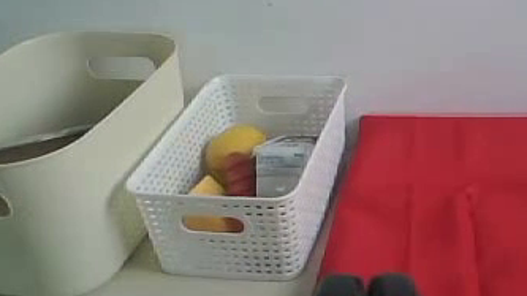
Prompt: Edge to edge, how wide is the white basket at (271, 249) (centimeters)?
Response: 17.4 centimetres.

